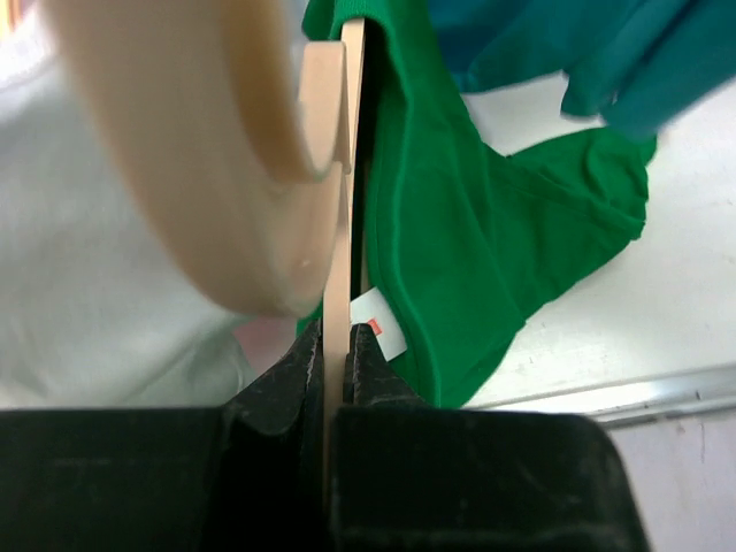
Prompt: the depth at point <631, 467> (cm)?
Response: 44.0 cm

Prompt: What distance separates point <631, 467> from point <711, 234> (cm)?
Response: 24.2 cm

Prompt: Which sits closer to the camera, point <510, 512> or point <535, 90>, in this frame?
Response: point <510, 512>

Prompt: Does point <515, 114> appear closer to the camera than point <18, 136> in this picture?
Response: no

